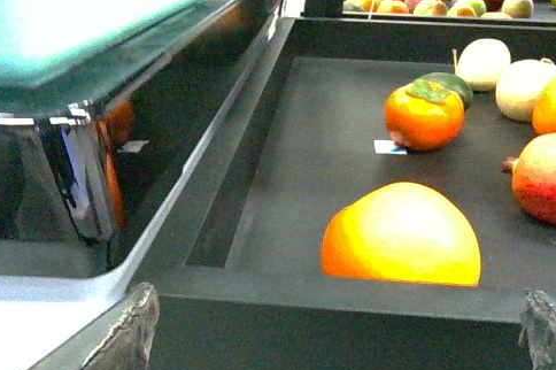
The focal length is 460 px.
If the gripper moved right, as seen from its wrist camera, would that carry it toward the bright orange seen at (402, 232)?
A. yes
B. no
A
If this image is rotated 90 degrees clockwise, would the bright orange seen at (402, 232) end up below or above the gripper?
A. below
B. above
A
